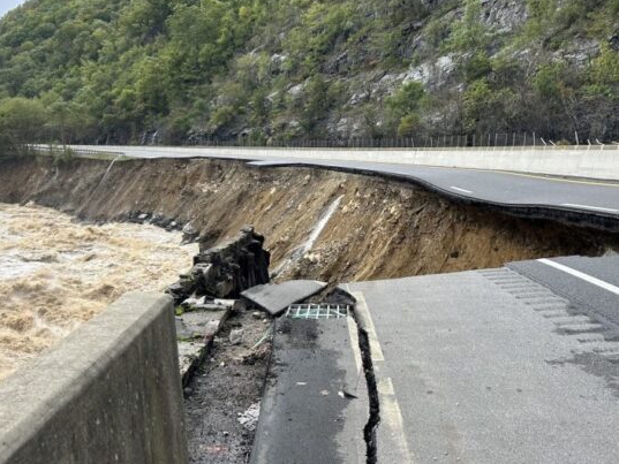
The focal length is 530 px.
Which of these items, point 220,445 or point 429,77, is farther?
point 429,77

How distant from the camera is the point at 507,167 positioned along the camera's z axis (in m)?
24.5

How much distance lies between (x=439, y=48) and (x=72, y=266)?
4216 centimetres

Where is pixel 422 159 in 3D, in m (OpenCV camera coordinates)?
(7.28, -4.66, 33.34)

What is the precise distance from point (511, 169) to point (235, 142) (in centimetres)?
5440

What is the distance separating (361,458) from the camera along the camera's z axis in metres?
3.26

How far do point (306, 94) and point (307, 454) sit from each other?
65170mm

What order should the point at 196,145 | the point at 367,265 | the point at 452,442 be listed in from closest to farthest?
the point at 452,442 → the point at 367,265 → the point at 196,145

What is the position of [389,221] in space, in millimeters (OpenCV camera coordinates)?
(2452, -318, 15951)

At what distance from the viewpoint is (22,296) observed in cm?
2155

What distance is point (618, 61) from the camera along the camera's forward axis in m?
31.1

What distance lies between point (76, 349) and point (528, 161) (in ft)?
78.0

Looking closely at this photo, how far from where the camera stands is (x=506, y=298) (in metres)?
5.79

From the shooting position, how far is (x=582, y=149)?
64.0 feet

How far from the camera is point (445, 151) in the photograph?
30209mm

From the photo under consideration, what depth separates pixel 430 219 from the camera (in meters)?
14.7

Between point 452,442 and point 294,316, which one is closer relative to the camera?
point 452,442

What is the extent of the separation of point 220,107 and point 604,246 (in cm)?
7454

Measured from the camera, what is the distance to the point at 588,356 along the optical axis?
4132 millimetres

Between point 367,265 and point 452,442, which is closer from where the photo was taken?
point 452,442

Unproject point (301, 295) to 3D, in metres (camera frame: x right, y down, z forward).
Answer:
(-0.09, 0.81, 6.74)

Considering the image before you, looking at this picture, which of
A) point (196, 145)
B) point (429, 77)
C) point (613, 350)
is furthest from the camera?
point (196, 145)

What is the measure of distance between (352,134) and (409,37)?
1502 centimetres
